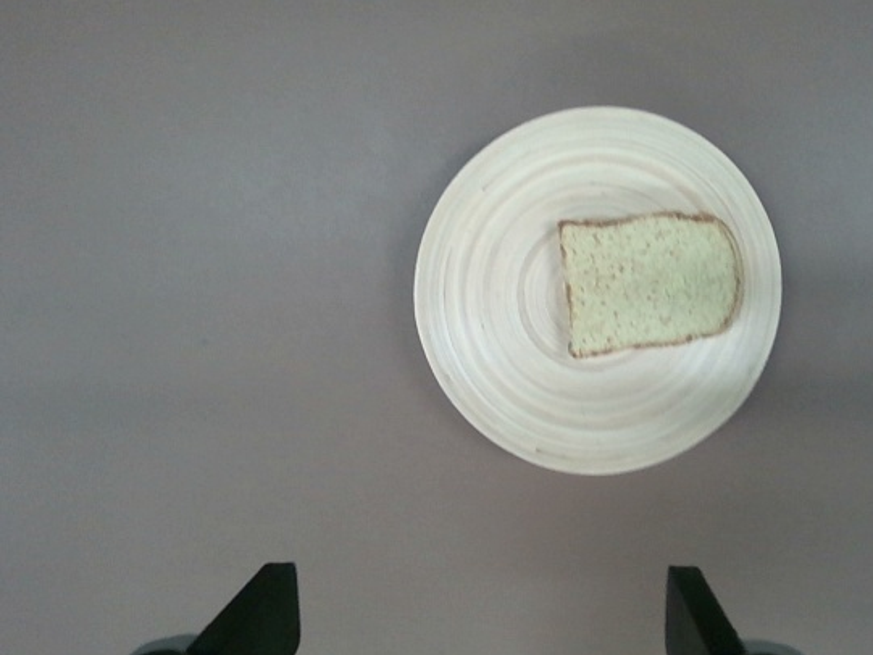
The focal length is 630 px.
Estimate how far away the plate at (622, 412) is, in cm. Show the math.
True size ≈ 30.5 cm
Edges: (597, 107), (597, 473)
Size in the image = 473 - 107 = 366 px
Depth = focal length * true size / size in the image = 630 * 30.5 / 366 = 52.5 cm
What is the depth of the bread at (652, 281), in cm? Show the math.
True size ≈ 14.1 cm
Edges: (567, 289), (740, 274)
Size in the image = sqrt((740 - 567)^2 + (289 - 274)^2) = 174 px
Depth = focal length * true size / size in the image = 630 * 14.1 / 174 = 51.1 cm
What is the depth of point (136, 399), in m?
0.60
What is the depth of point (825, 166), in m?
0.53
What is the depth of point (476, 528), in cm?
60.9
